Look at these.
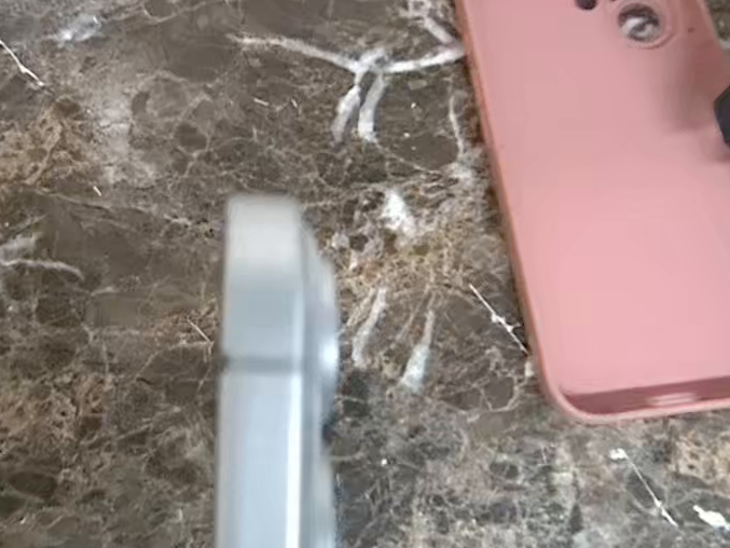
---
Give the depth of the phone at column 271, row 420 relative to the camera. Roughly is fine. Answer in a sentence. The phone at column 271, row 420 sits about 62 mm away.
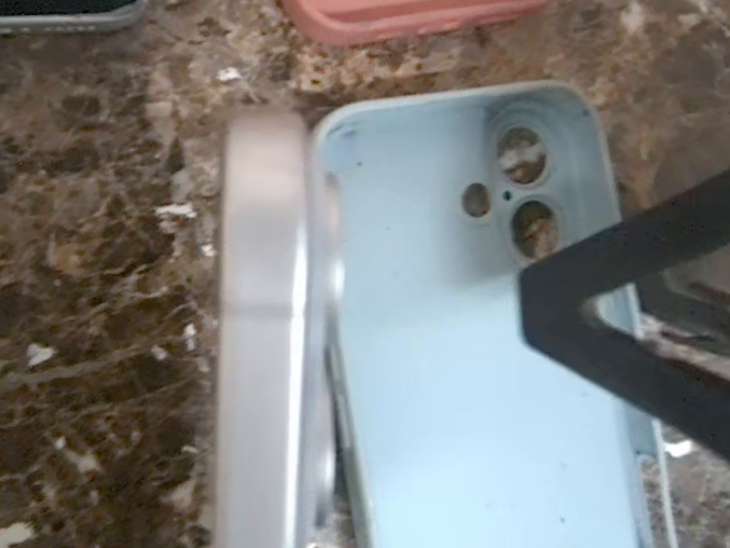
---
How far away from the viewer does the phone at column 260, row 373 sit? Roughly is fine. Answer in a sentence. Its depth is about 60 mm.
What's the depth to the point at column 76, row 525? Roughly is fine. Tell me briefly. Estimated at 143 mm.
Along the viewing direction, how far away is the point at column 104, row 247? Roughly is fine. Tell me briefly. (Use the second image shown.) 147 mm, roughly.
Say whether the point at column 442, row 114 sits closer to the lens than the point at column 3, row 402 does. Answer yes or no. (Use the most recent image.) no
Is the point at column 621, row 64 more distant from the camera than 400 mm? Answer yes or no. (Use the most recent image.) no
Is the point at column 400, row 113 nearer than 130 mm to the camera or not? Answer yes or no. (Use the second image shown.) no
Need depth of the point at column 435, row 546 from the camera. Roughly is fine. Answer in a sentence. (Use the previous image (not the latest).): Its depth is about 214 mm.
